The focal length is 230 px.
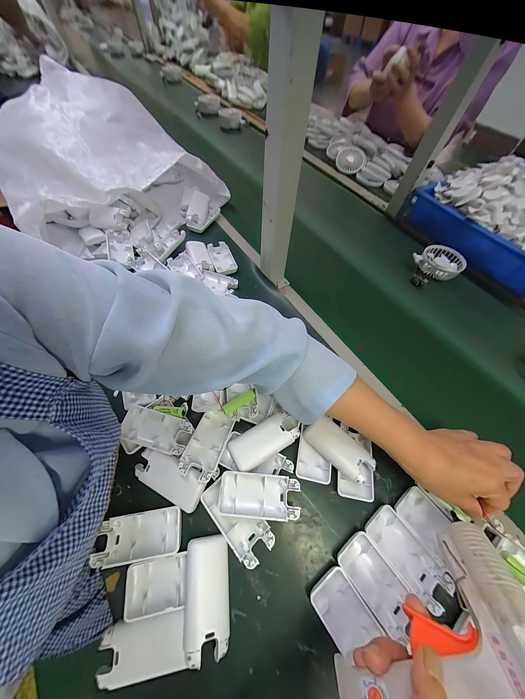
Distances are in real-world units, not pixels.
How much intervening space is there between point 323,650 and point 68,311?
39.0 centimetres

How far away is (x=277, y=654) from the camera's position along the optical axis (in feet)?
0.78

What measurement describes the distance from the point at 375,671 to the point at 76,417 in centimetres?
32.0

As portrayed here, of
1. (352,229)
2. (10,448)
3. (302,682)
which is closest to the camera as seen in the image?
(10,448)

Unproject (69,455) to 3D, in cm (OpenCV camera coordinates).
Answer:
(-16.6, 9.2, 20.1)

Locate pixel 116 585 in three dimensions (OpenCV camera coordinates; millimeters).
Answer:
(-159, 258, 255)

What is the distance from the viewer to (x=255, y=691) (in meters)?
0.22

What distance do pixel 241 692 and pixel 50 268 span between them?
403 mm

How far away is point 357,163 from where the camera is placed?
0.73m

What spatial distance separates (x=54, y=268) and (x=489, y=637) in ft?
1.37

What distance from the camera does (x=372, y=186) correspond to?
0.73 m

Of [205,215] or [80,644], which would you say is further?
[205,215]

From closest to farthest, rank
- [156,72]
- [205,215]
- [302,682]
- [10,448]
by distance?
[10,448]
[302,682]
[205,215]
[156,72]

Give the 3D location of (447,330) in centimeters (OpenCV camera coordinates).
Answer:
(37.0, -3.8, 46.7)

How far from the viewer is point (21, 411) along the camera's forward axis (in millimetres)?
165

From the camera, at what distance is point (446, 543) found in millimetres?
249

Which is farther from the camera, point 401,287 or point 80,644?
point 401,287

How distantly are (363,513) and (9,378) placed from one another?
37.6 cm

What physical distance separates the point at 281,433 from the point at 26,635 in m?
0.26

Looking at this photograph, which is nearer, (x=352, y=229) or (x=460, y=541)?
(x=460, y=541)

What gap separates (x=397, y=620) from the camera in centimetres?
24.8

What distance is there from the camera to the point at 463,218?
52.7 cm

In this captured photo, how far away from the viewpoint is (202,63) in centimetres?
115.8
